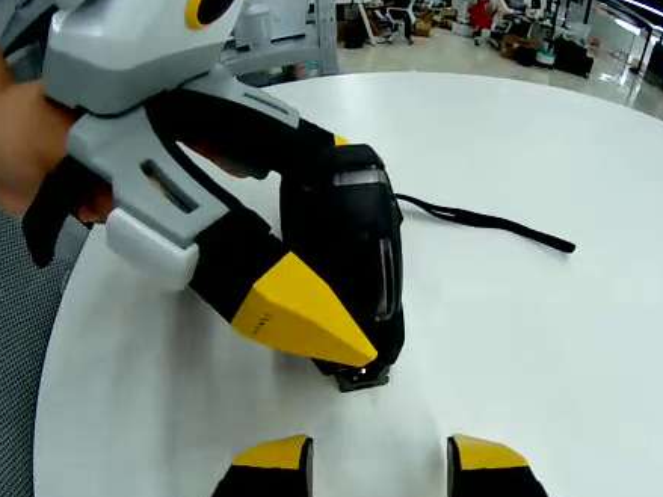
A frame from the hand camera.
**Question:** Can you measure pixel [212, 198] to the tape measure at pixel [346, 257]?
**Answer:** 5.0 cm.

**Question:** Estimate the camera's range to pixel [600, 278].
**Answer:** 16.4 cm.

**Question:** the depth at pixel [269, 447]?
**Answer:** 8.9 cm.

